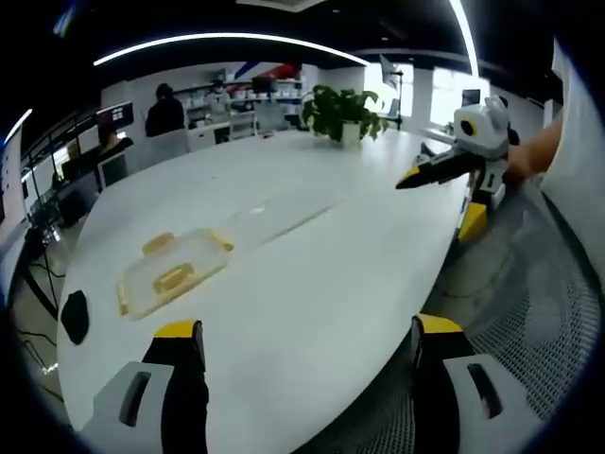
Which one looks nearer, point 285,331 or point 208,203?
point 285,331

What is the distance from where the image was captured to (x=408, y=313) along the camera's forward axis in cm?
19.2

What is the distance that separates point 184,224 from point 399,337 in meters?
0.390

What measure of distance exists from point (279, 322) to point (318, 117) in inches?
32.46

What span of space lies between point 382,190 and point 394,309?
1.073ft

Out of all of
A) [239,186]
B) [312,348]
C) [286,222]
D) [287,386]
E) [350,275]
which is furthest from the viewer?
[239,186]

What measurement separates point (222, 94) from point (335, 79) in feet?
11.705

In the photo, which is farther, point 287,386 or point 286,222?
point 286,222

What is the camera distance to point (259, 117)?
238.4 cm

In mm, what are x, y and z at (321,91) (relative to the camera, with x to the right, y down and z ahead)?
(64, -623, 763)

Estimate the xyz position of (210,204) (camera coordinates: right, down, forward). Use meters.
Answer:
(-0.212, -0.050, 0.399)

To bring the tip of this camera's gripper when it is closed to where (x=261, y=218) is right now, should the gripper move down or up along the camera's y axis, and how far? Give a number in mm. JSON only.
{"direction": "up", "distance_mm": 66}

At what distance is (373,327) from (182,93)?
17.946 feet

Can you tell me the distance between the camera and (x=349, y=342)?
0.559ft

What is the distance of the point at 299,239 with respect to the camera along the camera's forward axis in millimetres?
304

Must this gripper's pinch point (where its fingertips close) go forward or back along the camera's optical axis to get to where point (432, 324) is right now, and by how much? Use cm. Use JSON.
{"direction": "back", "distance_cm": 4.2}

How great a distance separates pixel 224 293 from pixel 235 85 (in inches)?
218.20

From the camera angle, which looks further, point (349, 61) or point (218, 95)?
point (349, 61)

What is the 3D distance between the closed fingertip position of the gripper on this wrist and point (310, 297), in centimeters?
9.8

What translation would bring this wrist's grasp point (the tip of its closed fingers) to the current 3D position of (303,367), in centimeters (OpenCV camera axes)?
(-0.1, 7.6, 2.6)

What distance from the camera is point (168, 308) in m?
0.188

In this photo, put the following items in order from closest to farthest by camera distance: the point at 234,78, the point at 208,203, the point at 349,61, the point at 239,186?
the point at 208,203, the point at 239,186, the point at 234,78, the point at 349,61

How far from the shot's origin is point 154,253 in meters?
0.250

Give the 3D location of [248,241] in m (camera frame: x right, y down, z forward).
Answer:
(-0.091, 0.021, 0.298)

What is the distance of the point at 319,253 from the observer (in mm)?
278

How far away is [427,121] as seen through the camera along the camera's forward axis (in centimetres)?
409.2

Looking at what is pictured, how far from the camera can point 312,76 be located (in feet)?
16.654
